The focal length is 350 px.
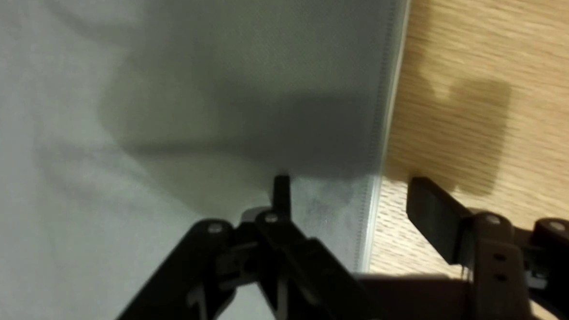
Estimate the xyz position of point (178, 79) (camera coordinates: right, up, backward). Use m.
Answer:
(-0.047, 0.036, -0.157)

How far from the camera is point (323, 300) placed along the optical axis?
7.8 centimetres

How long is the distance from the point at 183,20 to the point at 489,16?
0.419ft

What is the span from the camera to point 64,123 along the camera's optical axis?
16.6 centimetres

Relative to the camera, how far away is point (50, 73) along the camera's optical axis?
0.161 m

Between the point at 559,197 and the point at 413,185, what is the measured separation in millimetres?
70

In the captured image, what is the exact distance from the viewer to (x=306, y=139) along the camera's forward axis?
0.525 feet

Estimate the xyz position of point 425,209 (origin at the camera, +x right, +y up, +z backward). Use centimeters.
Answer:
(5.9, -2.1, -14.8)

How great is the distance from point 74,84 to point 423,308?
0.165m

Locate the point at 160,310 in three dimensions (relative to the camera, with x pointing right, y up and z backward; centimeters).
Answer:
(-2.9, -3.5, -8.3)

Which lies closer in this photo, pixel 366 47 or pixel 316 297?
pixel 316 297

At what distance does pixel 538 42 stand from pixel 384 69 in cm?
6.4

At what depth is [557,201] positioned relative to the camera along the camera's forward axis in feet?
0.542

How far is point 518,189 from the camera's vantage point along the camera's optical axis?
0.166 metres

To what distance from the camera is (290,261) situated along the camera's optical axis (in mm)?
93

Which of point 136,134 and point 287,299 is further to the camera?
point 136,134

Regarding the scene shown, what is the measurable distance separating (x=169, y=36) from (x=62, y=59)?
0.051m

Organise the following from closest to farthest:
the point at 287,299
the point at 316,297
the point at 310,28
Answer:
the point at 316,297
the point at 287,299
the point at 310,28

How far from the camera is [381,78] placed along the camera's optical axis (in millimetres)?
151

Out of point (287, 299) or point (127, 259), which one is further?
point (127, 259)

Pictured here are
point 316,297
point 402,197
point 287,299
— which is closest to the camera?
point 316,297

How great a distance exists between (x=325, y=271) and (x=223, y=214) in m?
0.092

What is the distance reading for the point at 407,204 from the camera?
17.2cm
